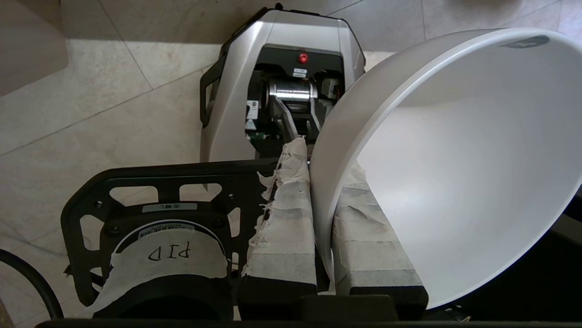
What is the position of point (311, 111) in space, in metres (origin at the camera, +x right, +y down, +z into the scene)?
(0.063, -0.179, 0.937)

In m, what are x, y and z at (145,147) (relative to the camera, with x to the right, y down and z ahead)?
(-0.551, -0.079, 1.115)

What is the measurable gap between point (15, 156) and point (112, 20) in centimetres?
57.7

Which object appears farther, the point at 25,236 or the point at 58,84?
the point at 25,236

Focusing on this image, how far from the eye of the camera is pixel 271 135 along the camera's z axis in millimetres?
1076

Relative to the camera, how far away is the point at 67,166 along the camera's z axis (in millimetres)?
1069

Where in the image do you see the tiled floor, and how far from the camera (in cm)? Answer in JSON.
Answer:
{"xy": [91, 113], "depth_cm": 101.0}

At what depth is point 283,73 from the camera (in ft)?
3.086

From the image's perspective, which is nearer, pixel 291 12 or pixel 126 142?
pixel 291 12

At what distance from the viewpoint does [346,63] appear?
3.047ft

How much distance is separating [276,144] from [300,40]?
379 millimetres

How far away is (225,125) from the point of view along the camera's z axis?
0.906 m

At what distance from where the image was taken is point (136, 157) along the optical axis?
1121 mm

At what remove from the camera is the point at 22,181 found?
1051 millimetres

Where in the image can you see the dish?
[455,150]

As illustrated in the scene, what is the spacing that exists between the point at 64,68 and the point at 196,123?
0.430 m

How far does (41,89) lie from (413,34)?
1.350 meters

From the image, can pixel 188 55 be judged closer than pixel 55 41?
No

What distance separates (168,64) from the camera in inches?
39.67
